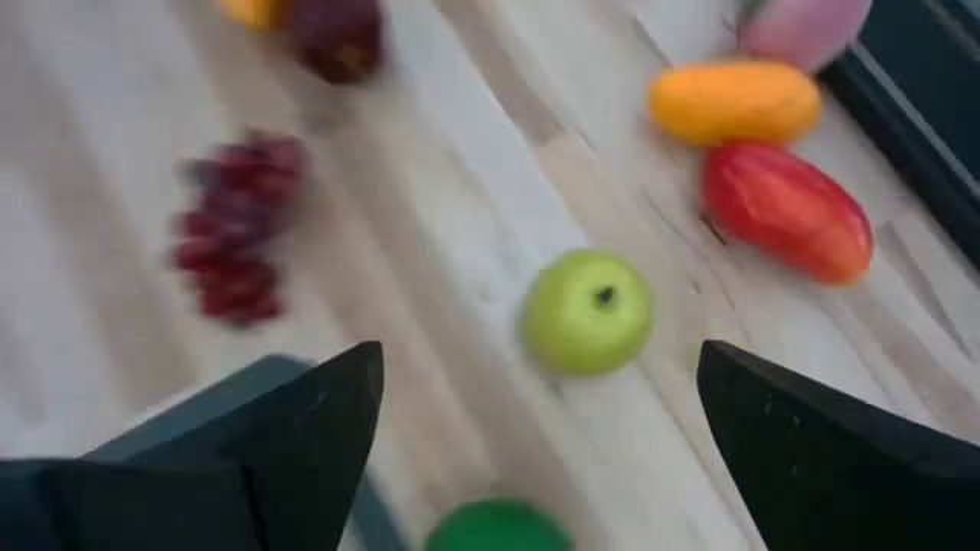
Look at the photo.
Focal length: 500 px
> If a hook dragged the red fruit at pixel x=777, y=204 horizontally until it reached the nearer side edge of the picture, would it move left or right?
Right.
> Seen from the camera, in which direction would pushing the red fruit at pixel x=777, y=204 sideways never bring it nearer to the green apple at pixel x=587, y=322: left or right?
Right.
